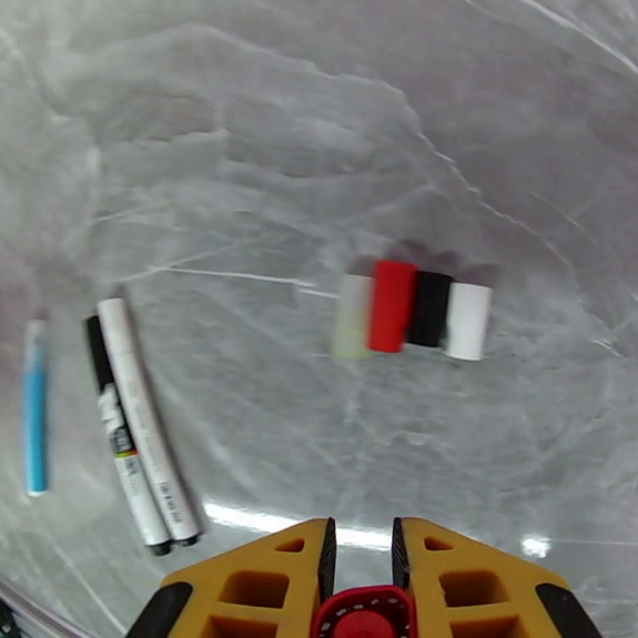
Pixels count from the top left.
If a divider were set up midway between the red pen cap at x=393, y=275 and the blue pen at x=36, y=336, which compartment would the red pen cap at x=393, y=275 end up in, from the camera's view: left or right? -> Right
If every pixel's x is replaced by the image width minus x, which side of the red pen cap at x=393, y=275 does the blue pen at x=36, y=336 land on, left or right? -> Right
